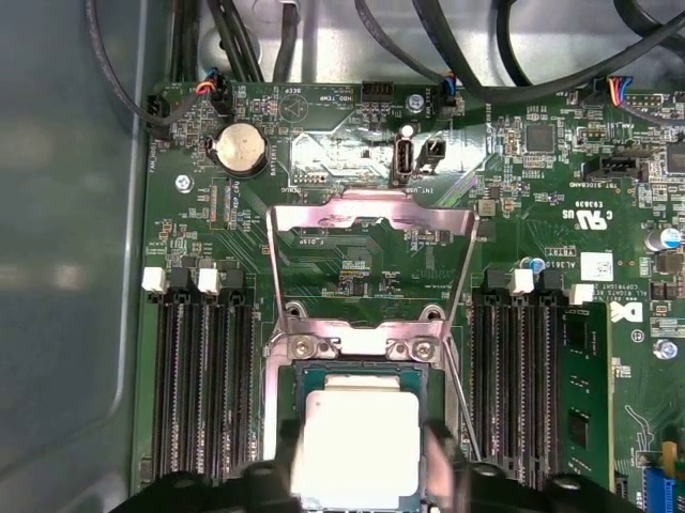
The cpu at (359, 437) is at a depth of 158 millimeters.
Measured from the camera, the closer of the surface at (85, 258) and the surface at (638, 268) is the surface at (85, 258).
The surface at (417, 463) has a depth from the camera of 158 millimeters.
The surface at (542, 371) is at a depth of 163 millimeters.
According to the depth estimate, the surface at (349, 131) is 176 millimeters from the camera.
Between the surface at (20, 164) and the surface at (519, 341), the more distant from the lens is the surface at (519, 341).
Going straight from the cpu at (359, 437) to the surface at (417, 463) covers 24 millimeters.
